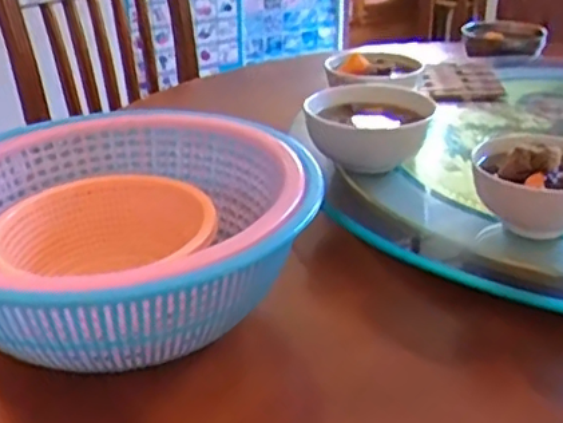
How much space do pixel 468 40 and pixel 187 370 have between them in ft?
2.71

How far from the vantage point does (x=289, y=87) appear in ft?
4.08

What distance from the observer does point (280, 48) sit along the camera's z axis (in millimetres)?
2480

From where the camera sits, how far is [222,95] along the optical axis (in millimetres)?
1375

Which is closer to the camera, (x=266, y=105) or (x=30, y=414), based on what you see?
(x=30, y=414)

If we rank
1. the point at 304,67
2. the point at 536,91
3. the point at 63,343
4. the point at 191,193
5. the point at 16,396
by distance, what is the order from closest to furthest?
the point at 63,343 < the point at 16,396 < the point at 191,193 < the point at 536,91 < the point at 304,67

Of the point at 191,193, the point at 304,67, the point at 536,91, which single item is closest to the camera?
the point at 191,193

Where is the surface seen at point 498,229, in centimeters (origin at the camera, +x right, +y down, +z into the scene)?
(18.5, 1.5, 63.4)

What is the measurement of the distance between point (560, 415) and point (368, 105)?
0.37 metres

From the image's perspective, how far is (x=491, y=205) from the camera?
2.013 ft

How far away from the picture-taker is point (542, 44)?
1.06m

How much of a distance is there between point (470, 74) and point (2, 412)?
2.300 feet

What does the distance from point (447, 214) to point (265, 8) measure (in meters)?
1.81

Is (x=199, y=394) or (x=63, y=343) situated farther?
(x=199, y=394)

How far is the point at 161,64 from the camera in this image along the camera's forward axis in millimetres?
2206

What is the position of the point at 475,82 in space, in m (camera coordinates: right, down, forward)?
(0.244, -0.162, 0.936)

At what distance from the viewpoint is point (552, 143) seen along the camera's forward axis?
1.951 ft

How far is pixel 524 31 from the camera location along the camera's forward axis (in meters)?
1.11

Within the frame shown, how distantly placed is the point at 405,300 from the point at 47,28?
90.6 cm

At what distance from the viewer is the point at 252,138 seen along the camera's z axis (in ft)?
2.02

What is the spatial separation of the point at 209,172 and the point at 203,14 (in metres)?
1.80

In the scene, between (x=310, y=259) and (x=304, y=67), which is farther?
(x=304, y=67)

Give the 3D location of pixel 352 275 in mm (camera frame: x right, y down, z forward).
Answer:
(65, 58, 687)
